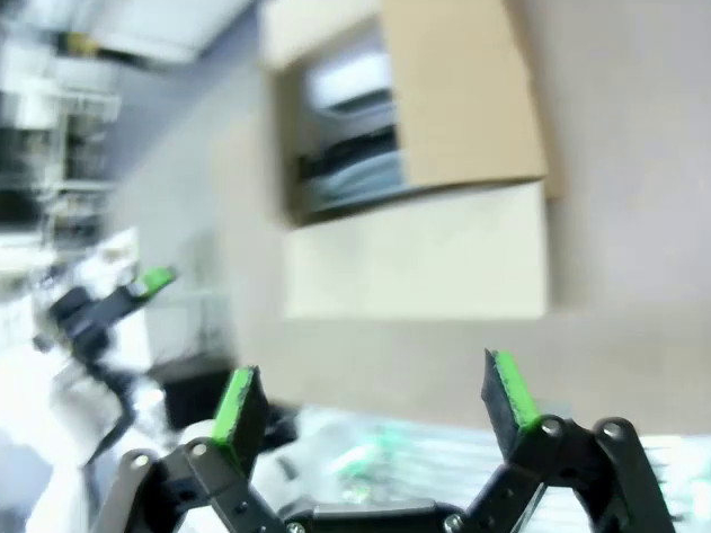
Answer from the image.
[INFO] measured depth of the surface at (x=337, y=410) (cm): 67
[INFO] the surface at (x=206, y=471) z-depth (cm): 9
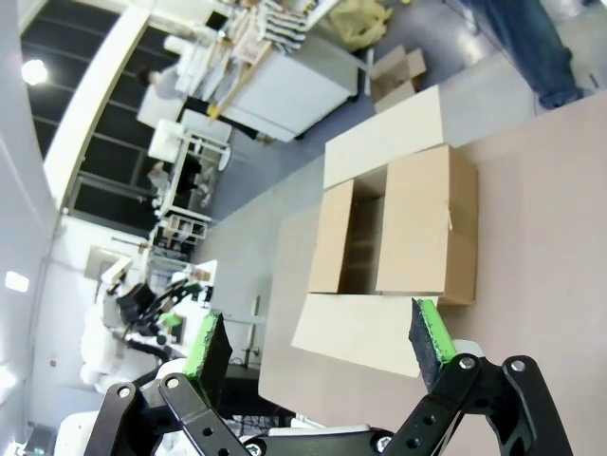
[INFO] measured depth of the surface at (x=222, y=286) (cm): 379
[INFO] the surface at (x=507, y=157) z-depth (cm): 53
